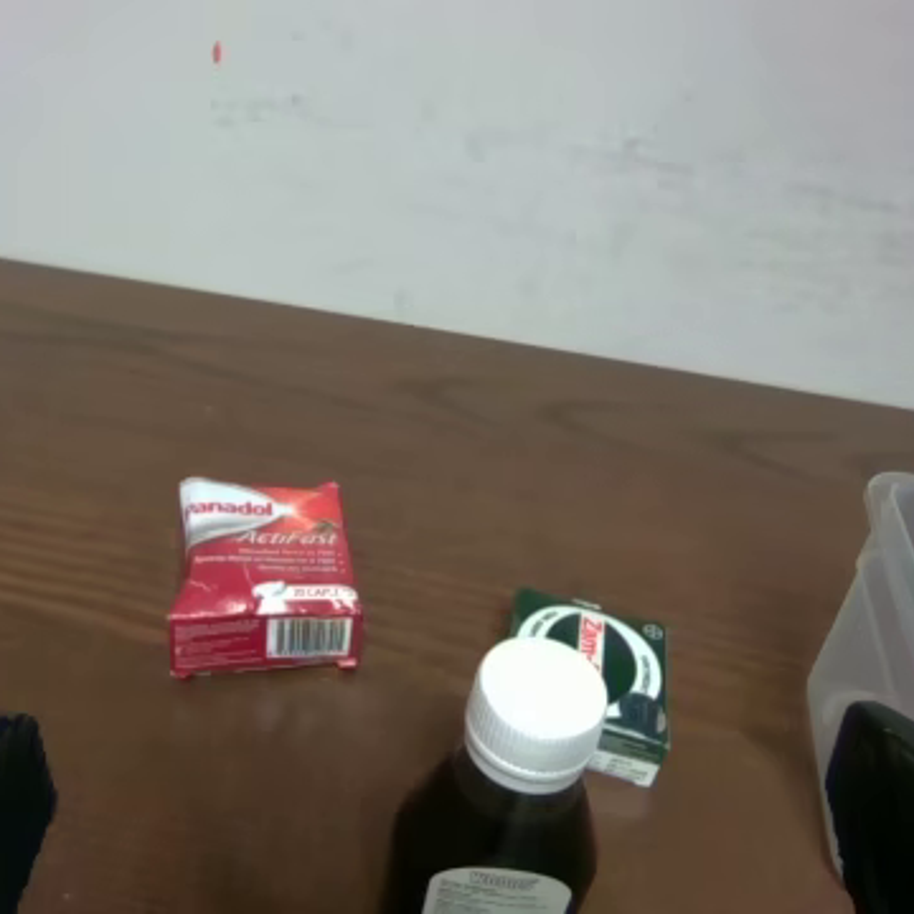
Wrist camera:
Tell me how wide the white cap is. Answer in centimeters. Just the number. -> 2.8
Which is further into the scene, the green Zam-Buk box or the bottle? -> green Zam-Buk box
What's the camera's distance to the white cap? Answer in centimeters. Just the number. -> 17.4
